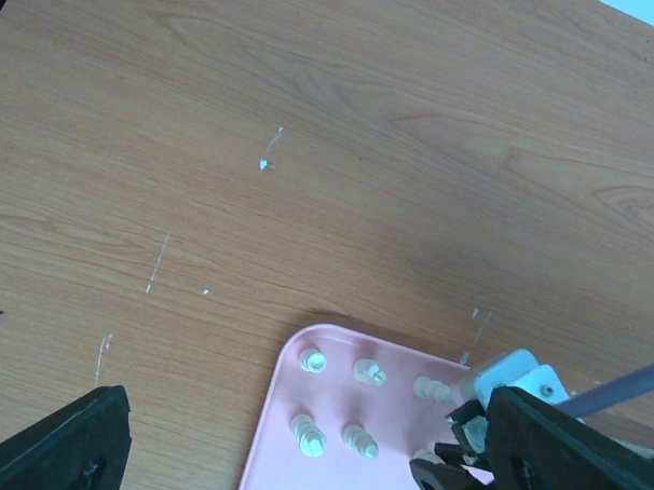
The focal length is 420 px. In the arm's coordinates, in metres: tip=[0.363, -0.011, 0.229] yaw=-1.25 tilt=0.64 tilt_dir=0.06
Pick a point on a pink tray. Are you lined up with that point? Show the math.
Pink tray: pixel (284, 485)
Going straight down, the gripper lands at: (253, 363)
Error right in the image ≈ 0.022 m
Error up in the image ≈ -0.083 m
Image right, in the arm's axes = (cos(yaw), sin(yaw)) = (cos(-1.25), sin(-1.25)) = (0.315, -0.949)
Image up, in the arm's axes = (-sin(yaw), cos(yaw)) = (0.949, 0.315)
Move = error right × image right + error up × image up = 0.022 × (0.315, -0.949) + (-0.083) × (0.949, 0.315) = (-0.072, -0.047) m
Target = tip + move = (0.363, -0.011) + (-0.072, -0.047) = (0.291, -0.058) m
Length of the move = √((-0.072)² + (-0.047)²) = 0.086 m
Lined up (within 0.02 m)? 0.086 ≥ 0.02, so no
